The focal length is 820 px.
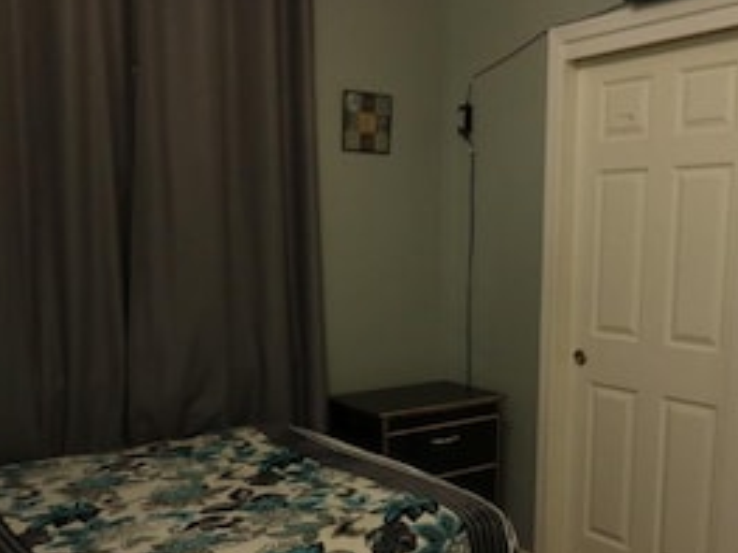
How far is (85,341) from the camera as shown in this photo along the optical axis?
8.80 ft

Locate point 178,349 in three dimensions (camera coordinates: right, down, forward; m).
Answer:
(-0.65, 0.26, 2.85)

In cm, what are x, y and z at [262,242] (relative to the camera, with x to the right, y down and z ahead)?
(-39, -11, 306)

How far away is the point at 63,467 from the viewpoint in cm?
248

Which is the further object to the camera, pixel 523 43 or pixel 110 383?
pixel 523 43

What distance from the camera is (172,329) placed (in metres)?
2.84

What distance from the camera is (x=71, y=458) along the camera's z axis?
2.56 meters

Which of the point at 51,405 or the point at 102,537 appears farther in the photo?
the point at 51,405

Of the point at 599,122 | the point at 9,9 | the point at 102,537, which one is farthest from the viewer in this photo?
the point at 599,122

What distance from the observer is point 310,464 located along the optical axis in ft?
8.00

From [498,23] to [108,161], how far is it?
1.61 metres

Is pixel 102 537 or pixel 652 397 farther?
pixel 652 397

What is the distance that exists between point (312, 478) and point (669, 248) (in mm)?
1454

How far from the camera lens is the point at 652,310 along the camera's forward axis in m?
2.85

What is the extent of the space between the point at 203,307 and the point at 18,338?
614 mm

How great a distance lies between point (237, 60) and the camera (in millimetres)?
3013

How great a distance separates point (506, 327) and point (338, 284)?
27.9 inches

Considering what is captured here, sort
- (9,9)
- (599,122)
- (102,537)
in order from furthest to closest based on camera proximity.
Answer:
(599,122) → (9,9) → (102,537)

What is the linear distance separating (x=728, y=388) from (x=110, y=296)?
202 centimetres

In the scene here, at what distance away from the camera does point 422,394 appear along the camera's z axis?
334 centimetres

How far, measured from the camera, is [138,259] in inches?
110

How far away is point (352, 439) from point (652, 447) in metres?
1.12

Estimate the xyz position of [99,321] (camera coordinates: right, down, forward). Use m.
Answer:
(-0.87, 0.16, 2.70)
